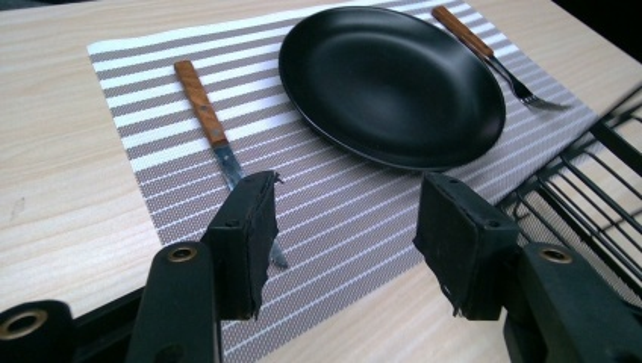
- Which is closest to the camera between pixel <179, 100> and pixel <582, 325>?
- Pixel <582, 325>
- Please report how much more distance separates the camera from pixel <395, 94> than from pixel <20, 282>. In millimeters, please.
- Approximately 124 mm
- Answer this for the image: pixel <551, 303> closer to the camera than pixel <40, 112>? Write 1 for yes and 0 for no.
- 1
- What's the camera's distance to pixel <35, 79>? In millimeters, please.
- Approximately 265 mm
- Using depth, how far is pixel <395, 94> from pixel <35, 79>? In millimeters, please.
- Approximately 307 mm
